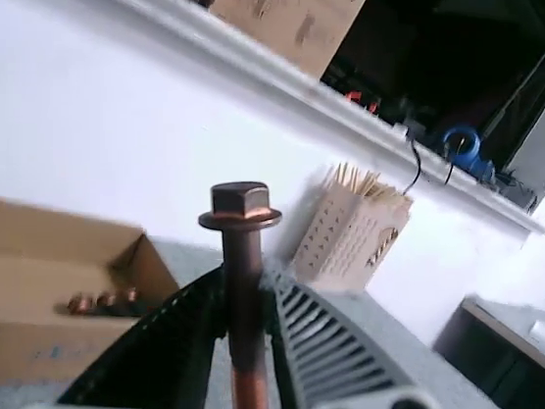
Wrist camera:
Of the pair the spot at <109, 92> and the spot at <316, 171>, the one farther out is the spot at <316, 171>.
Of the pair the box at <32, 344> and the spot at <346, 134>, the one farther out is the spot at <346, 134>.
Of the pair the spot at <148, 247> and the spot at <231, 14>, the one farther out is the spot at <231, 14>.
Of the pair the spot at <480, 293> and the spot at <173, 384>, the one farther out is the spot at <480, 293>.
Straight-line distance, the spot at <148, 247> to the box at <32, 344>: 16.9 centimeters.
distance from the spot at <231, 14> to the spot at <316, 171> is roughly 25.5 centimeters
